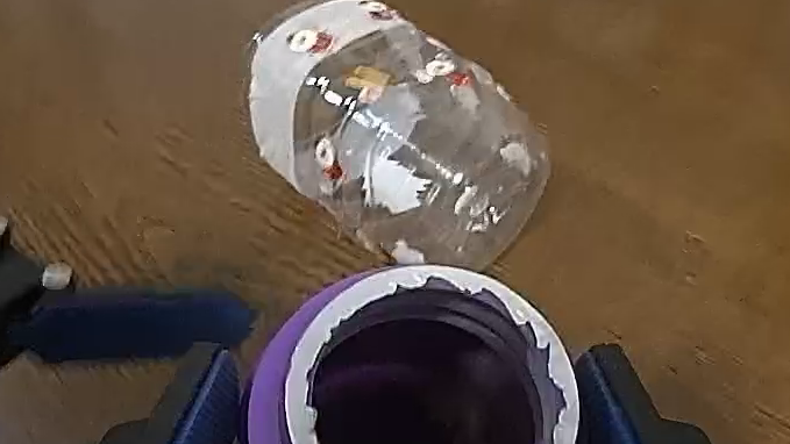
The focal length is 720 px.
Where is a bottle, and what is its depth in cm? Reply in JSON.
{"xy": [388, 127], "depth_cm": 20.8}
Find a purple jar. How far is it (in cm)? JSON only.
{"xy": [413, 409], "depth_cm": 13.8}
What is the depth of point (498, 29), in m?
0.351
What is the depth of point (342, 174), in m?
0.216
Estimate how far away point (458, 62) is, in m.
0.226
